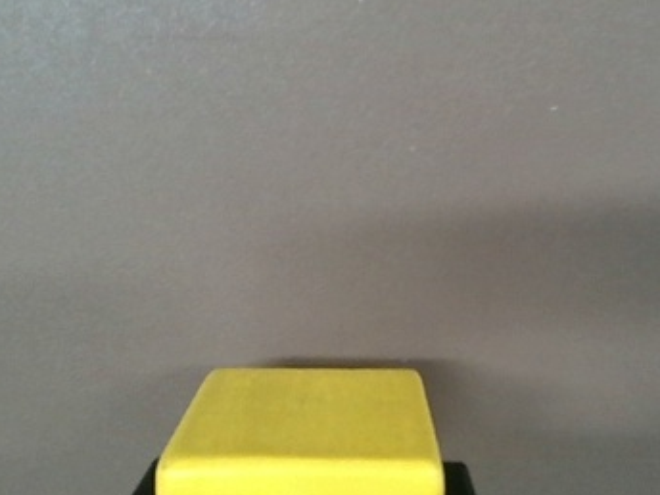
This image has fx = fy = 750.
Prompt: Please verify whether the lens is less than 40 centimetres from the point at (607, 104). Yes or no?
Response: yes

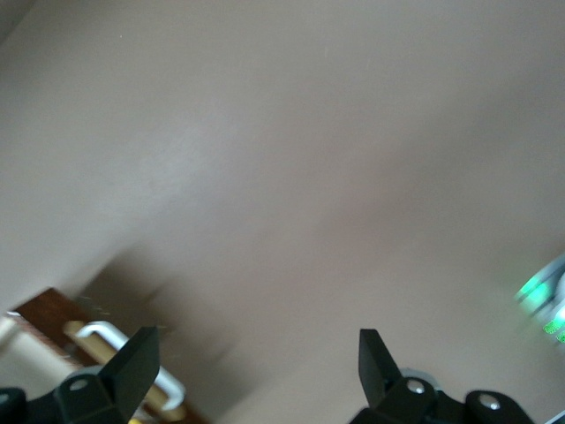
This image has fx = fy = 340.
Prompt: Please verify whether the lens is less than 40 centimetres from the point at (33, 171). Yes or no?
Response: no

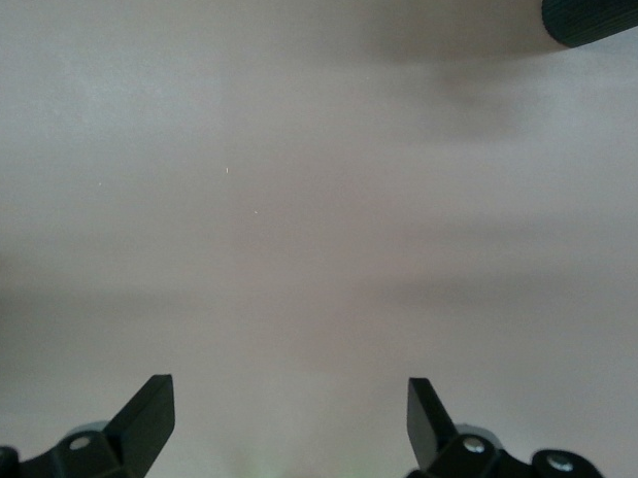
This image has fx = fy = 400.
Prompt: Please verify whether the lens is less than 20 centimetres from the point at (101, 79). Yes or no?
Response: no

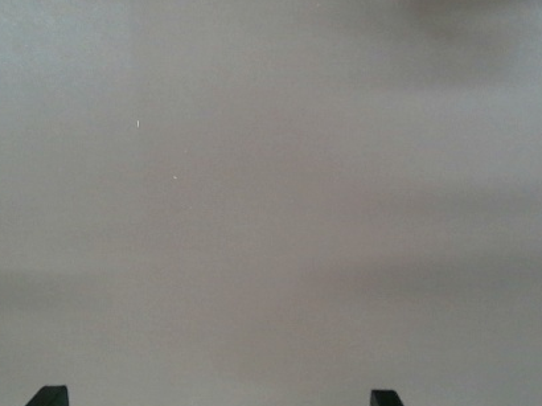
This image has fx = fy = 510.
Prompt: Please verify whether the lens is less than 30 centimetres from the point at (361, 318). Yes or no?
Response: no

